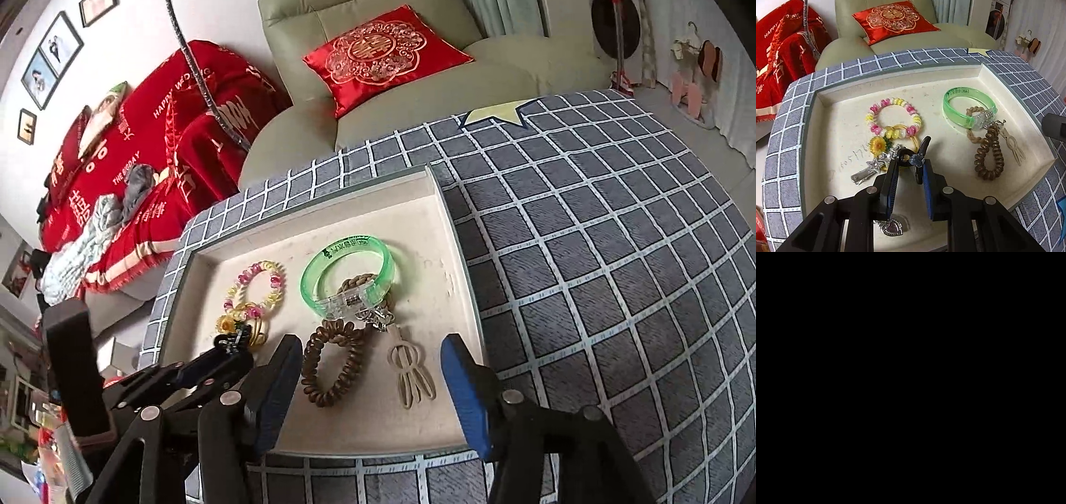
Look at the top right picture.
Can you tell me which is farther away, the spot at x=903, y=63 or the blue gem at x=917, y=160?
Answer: The spot at x=903, y=63.
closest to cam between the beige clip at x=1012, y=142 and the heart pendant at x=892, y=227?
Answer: The heart pendant.
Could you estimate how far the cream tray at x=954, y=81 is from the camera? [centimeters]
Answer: 22.7 cm.
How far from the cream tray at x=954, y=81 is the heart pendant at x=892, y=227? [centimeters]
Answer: 23.0 cm.
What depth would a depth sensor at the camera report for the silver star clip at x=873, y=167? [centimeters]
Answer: 13.0 cm.
